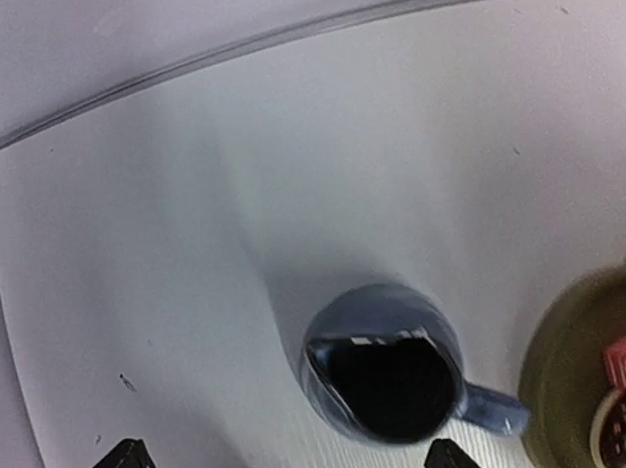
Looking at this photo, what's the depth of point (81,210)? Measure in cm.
Approx. 28.6 cm.
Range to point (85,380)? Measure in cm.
Approx. 26.9 cm.
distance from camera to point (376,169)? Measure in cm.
Approx. 28.2 cm.
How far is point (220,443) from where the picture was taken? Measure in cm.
Approx. 26.0 cm.
